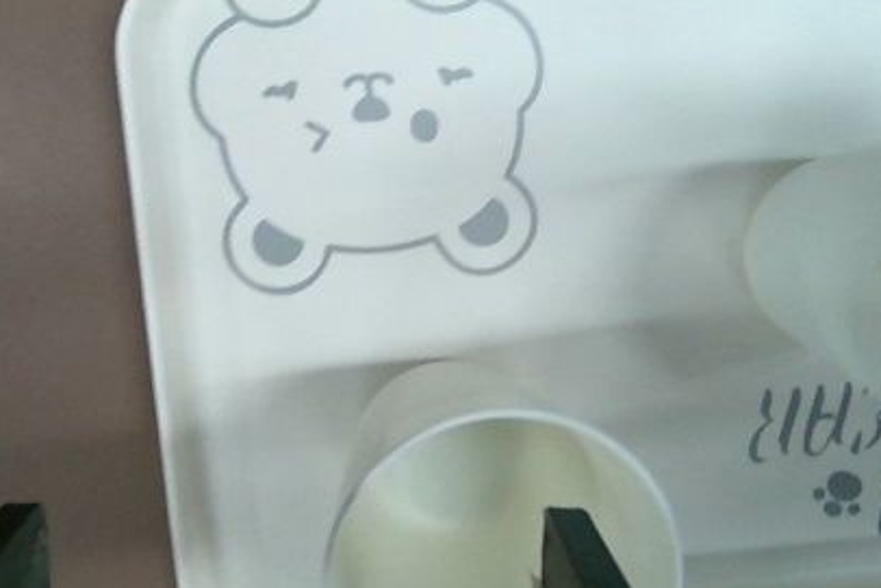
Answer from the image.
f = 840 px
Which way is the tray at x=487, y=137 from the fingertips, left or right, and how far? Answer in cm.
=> Right 5.1 centimetres
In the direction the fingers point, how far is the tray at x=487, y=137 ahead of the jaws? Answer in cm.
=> Approx. 9.2 centimetres
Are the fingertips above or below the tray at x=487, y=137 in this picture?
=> Below
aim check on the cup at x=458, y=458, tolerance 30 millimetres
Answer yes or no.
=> No
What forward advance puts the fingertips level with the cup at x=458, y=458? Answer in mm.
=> Approx. 92 millimetres
